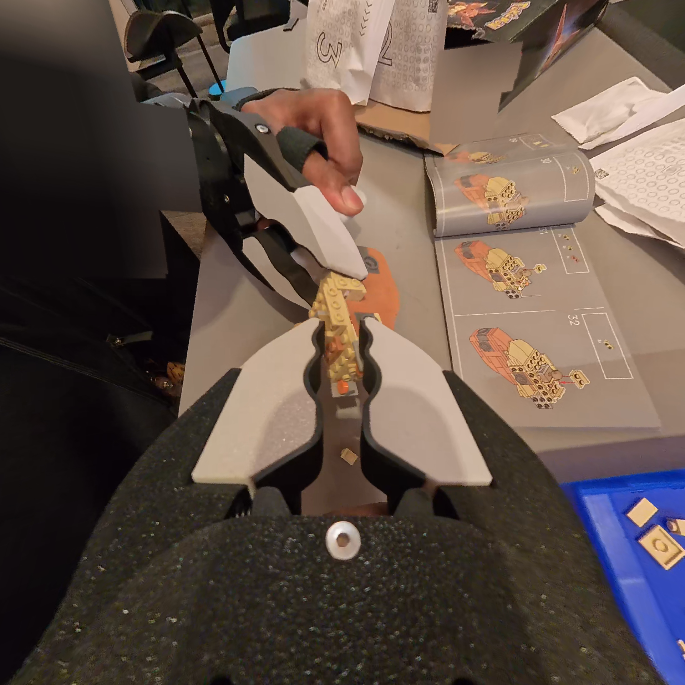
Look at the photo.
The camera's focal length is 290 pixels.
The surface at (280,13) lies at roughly 1499 millimetres from the camera.
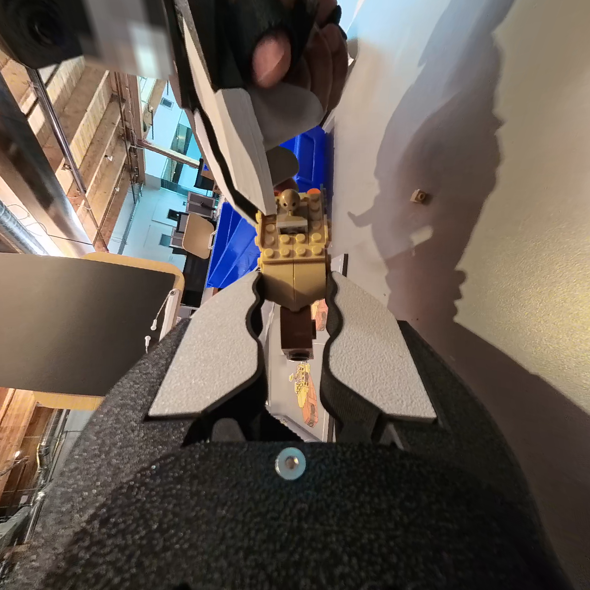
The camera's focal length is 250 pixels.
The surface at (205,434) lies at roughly 64 millimetres from the camera.
